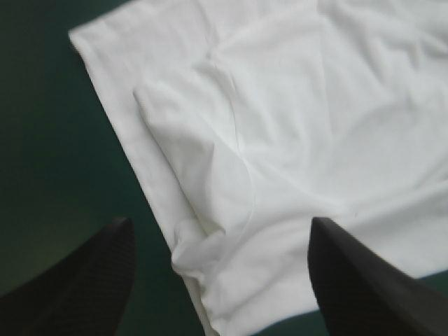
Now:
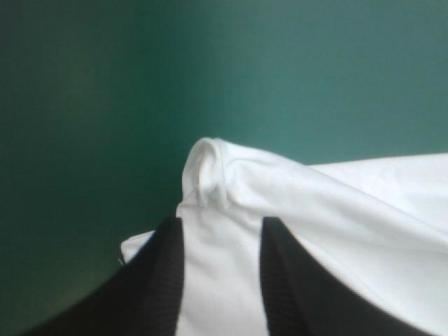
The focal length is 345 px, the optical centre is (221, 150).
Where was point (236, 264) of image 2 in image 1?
[145, 35]
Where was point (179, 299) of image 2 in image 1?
on the gripper
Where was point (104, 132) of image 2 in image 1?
out of view
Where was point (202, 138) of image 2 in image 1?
out of view
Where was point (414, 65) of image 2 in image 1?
out of view
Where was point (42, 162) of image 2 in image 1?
out of view
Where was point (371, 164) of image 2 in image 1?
out of view
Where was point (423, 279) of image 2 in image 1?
[257, 20]
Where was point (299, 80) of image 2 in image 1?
out of view
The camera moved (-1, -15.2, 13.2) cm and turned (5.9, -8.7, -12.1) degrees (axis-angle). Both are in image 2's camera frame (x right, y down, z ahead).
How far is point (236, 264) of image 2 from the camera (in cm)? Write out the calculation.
In image 1: (145, 35)
Lens distortion: small
Without the rotation = (145, 35) rotated by (-5.9, 8.7, 12.1) degrees = (220, 67)
Parallax in y = 67 - 264 = -197 px
Pixels from centre = 67 - 150 = -83 px
Depth = (focal length × move down - pixels from centre × move ahead) / parallax = (345 × (-15.2) - (-83) × 13.2) / (-197) = (-5244 - (-1095.6)) / (-197) = -4148.4 / (-197) = 21.1 cm
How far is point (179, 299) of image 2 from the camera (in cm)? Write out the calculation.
In image 1: it moves with the camera, so can't triangulate
Depth ≈ 10.7 cm
